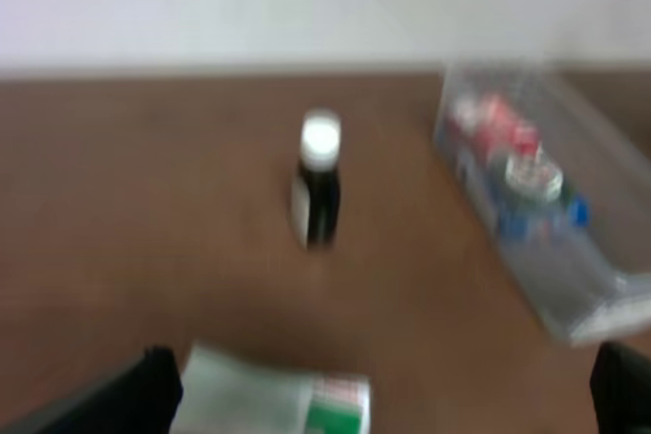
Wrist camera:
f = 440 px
1. The container seen at (608, 270) — how far ahead of the fingertips along the approach axis in metres? Use a full sentence.
The forward offset of the container seen at (608, 270) from the gripper's fingertips along the gripper's pointing direction is 0.184 m.
2. How far away is the bottle seen at (316, 179) from the hand's fingertips in metres? Use a full sentence.
Distance from the claw tips to the bottle seen at (316, 179) is estimated at 0.259 m.
3. What direction, left or right, puts the gripper in line with the container seen at (608, 270)? Use a full sentence.
Compared with the jaws, the container seen at (608, 270) is off to the right.
